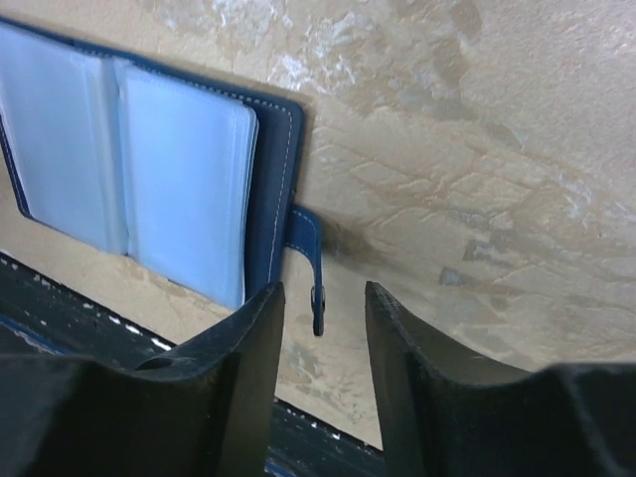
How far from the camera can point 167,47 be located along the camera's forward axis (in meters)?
0.15

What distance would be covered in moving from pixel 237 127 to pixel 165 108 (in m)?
0.03

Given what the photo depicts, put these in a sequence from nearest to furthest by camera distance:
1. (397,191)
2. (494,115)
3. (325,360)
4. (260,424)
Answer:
(260,424) → (494,115) → (397,191) → (325,360)

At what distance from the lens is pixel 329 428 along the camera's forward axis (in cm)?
22.4

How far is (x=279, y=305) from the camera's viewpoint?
136 mm

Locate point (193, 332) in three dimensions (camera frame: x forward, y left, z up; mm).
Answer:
(225, 76, -51)

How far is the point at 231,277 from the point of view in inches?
6.85

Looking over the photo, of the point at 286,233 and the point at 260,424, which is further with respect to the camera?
the point at 286,233

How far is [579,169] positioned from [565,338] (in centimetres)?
6.8

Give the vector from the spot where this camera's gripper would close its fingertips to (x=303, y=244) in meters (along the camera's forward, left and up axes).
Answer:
(0.018, 0.008, 0.018)

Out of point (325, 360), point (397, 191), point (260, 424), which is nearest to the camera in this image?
point (260, 424)

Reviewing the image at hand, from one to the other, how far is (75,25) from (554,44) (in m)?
0.17

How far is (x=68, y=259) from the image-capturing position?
233 millimetres

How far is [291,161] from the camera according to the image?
0.477ft

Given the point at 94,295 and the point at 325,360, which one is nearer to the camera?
the point at 325,360

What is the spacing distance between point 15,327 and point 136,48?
243mm

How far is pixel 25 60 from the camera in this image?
16.1cm

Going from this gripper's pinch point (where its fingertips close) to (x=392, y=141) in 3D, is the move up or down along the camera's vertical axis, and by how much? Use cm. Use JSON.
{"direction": "up", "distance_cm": 5.4}

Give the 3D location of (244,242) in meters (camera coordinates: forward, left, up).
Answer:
(0.167, 0.034, 0.001)

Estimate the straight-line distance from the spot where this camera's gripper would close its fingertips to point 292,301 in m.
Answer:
0.04

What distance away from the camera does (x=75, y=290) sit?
245mm

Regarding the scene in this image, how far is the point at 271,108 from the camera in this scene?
0.450 ft

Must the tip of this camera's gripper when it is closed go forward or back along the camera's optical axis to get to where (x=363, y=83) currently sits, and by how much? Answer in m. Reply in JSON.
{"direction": "back", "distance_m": 0.018}

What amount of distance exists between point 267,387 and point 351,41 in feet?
0.36

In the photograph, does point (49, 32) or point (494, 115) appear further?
point (49, 32)

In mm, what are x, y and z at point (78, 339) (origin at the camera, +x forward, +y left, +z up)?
(266, 171, -65)

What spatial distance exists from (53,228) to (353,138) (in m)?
0.17
